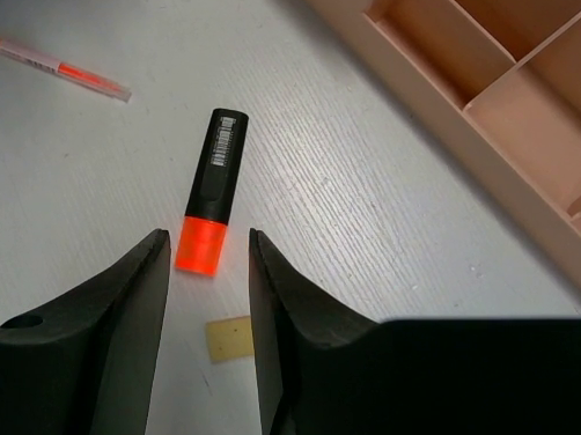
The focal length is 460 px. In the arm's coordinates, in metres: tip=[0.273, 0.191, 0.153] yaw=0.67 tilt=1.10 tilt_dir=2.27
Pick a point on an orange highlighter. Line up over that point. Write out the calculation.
Orange highlighter: pixel (215, 181)
Spot straight below the gripper: (229, 263)
Offset right in the picture ~ -0.008 m
Offset up in the picture ~ 0.050 m
Picture right, in the arm's axes = (cos(yaw), sin(yaw)) = (cos(0.67), sin(0.67)) = (0.784, 0.621)
Picture up, in the arm's axes = (-sin(yaw), cos(yaw)) = (-0.621, 0.784)
Move = offset right * picture right + offset up * picture up = -0.008 * (0.784, 0.621) + 0.050 * (-0.621, 0.784) = (-0.037, 0.034) m
Goal = tip + move = (0.273, 0.191) + (-0.037, 0.034) = (0.236, 0.225) m
Distance to move = sqrt((-0.037)**2 + 0.034**2) = 0.050 m
Lined up already (within 0.02 m)? 0.050 >= 0.02, so no
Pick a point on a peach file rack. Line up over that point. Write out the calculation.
Peach file rack: pixel (498, 80)
Spot straight below the gripper: (229, 263)
Offset right in the picture ~ 0.146 m
Offset up in the picture ~ 0.094 m
Picture right, in the arm's axes = (cos(yaw), sin(yaw)) = (cos(0.67), sin(0.67)) = (0.784, 0.621)
Picture up, in the arm's axes = (-sin(yaw), cos(yaw)) = (-0.621, 0.784)
Move = offset right * picture right + offset up * picture up = 0.146 * (0.784, 0.621) + 0.094 * (-0.621, 0.784) = (0.056, 0.164) m
Goal = tip + move = (0.273, 0.191) + (0.056, 0.164) = (0.329, 0.355) m
Distance to move = sqrt(0.056**2 + 0.164**2) = 0.173 m
Lined up already (within 0.02 m)? 0.173 >= 0.02, so no
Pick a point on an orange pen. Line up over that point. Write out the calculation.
Orange pen: pixel (14, 51)
Spot straight below the gripper: (229, 263)
Offset right in the picture ~ -0.151 m
Offset up in the picture ~ 0.145 m
Picture right, in the arm's axes = (cos(yaw), sin(yaw)) = (cos(0.67), sin(0.67)) = (0.784, 0.621)
Picture up, in the arm's axes = (-sin(yaw), cos(yaw)) = (-0.621, 0.784)
Move = offset right * picture right + offset up * picture up = -0.151 * (0.784, 0.621) + 0.145 * (-0.621, 0.784) = (-0.208, 0.020) m
Goal = tip + move = (0.273, 0.191) + (-0.208, 0.020) = (0.065, 0.211) m
Distance to move = sqrt((-0.208)**2 + 0.020**2) = 0.209 m
Lined up already (within 0.02 m)? 0.209 >= 0.02, so no
